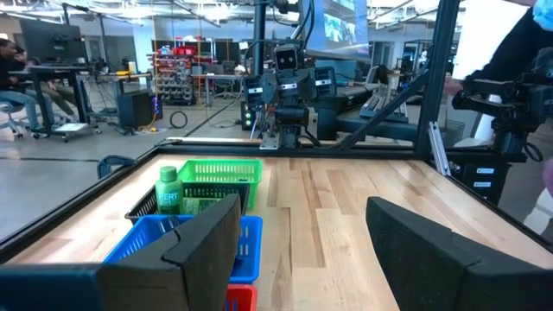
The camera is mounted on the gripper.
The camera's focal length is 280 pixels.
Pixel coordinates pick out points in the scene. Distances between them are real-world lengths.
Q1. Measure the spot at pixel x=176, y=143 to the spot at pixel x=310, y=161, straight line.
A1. approximately 34.5 centimetres

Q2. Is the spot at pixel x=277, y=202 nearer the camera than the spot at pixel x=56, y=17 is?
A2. yes

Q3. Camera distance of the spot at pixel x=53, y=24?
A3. approximately 227.7 centimetres

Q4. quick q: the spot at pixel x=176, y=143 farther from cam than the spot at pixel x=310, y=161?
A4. yes

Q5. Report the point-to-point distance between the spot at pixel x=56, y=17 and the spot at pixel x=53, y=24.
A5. approximately 113.5 centimetres

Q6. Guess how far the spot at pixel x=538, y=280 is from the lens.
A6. approximately 4.3 centimetres

